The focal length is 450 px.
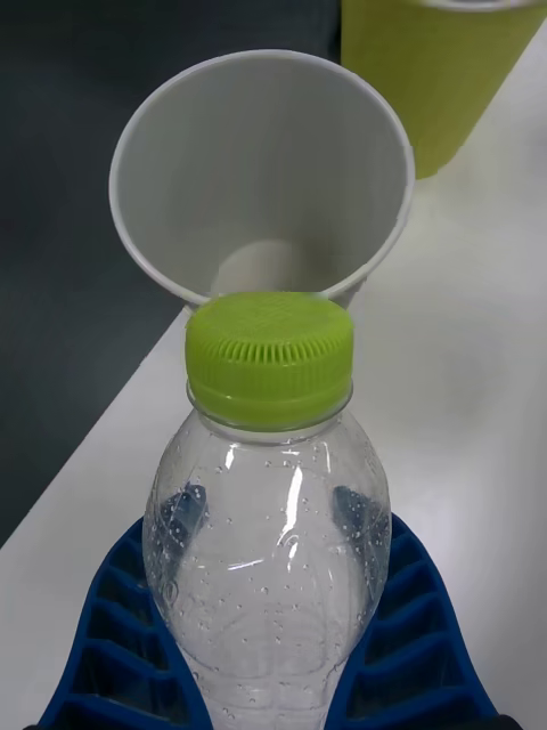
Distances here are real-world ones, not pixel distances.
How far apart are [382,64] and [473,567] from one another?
1.604 ft

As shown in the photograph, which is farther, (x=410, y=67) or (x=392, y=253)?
(x=392, y=253)

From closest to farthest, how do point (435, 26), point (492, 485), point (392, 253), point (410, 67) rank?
point (435, 26)
point (410, 67)
point (492, 485)
point (392, 253)

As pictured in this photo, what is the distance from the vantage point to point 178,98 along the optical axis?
331mm

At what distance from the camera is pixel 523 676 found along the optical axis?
416mm

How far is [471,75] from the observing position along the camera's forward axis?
40.1 centimetres

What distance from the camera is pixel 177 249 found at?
0.42 meters

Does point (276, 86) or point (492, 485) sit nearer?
point (276, 86)

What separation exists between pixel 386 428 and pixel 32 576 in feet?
1.31

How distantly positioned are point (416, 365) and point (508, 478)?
149mm

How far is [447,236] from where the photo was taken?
535 mm

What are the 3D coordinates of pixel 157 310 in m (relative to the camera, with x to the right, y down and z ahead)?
(-0.145, -0.072, 0.567)

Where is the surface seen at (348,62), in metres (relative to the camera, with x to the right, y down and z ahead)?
(0.077, -0.311, 0.452)

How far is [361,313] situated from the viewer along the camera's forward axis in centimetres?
51.5

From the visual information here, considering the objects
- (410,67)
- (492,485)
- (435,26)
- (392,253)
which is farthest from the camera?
(392,253)

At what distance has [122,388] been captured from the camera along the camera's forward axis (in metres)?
0.53

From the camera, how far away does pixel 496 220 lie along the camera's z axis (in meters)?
0.54

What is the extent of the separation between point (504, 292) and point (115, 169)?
43.3cm

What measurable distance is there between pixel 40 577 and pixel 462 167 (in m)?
0.67

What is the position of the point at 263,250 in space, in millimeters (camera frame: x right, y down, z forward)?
(-10, -139, 532)

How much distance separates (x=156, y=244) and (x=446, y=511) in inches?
14.90

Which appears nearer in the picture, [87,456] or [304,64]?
[304,64]

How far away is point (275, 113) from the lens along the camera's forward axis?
0.36 meters
